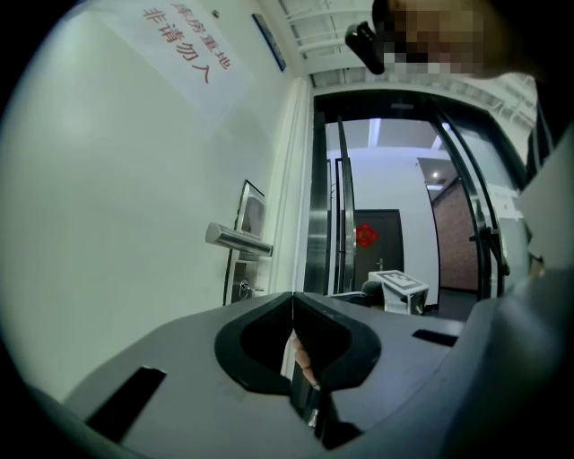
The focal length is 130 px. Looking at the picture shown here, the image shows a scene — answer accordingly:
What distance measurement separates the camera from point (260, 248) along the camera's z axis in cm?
19.7

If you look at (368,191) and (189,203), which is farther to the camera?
(368,191)

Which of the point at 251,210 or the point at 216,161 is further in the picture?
the point at 251,210

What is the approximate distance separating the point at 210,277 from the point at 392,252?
3573 mm

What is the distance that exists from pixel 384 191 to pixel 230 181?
12.798 feet

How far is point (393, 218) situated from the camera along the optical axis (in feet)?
9.281

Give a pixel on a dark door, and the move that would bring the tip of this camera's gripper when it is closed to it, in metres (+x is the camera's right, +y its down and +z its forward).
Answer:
(377, 237), offset (2.068, 0.153, 2.721)

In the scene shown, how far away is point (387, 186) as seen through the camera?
9.907 feet

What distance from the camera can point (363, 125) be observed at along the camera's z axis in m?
3.405

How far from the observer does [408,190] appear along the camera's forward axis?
2844 millimetres

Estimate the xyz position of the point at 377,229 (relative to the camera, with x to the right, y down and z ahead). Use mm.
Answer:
(2105, 17, 2873)

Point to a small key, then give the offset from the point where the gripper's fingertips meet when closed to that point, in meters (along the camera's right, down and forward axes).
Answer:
(244, 288), offset (-0.090, 0.059, 0.125)

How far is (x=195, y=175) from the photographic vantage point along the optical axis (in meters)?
0.162

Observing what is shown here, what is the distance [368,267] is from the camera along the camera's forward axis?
2729 mm

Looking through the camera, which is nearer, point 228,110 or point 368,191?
point 228,110

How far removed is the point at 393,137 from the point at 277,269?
5126 mm

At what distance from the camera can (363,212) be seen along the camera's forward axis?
3043 mm

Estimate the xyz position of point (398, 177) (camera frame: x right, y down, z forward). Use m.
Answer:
(3.037, -1.416, 2.986)

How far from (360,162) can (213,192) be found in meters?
4.312

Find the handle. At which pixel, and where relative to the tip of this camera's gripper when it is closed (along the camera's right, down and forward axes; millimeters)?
[239,238], offset (-65, -41, 41)
